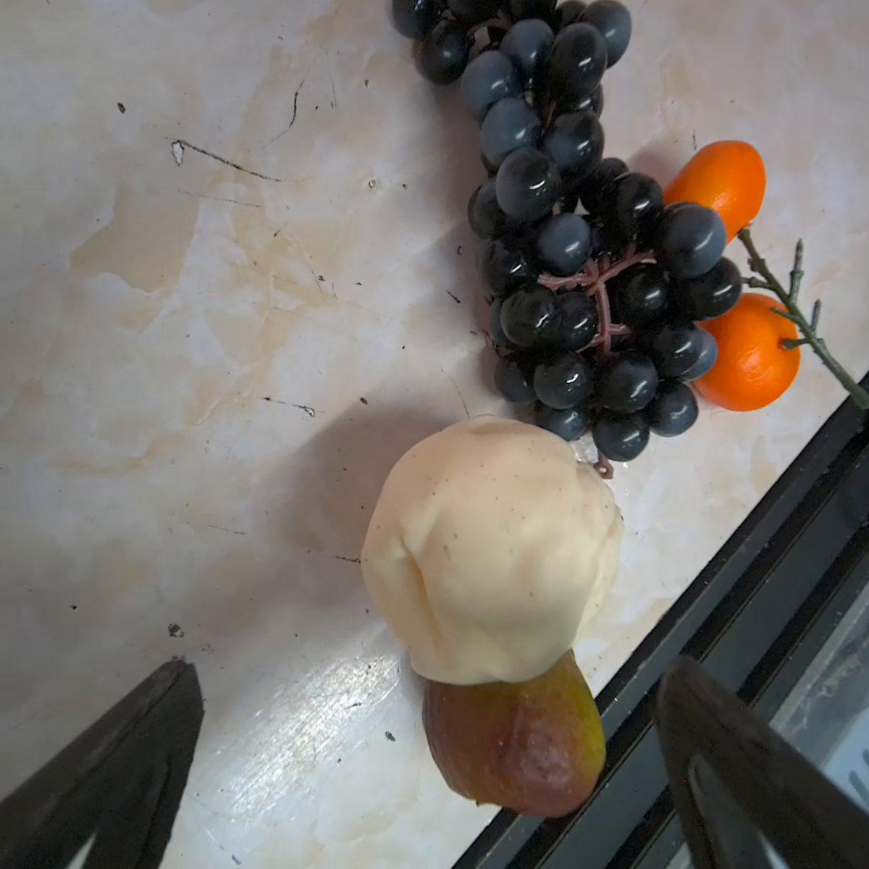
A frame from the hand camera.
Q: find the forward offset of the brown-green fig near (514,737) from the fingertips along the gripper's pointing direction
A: Something like 0.6 in.
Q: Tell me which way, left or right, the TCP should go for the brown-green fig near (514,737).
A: From what I can see, right.
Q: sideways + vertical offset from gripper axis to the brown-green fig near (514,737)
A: It's 1.0 in to the right and 1.6 in down.
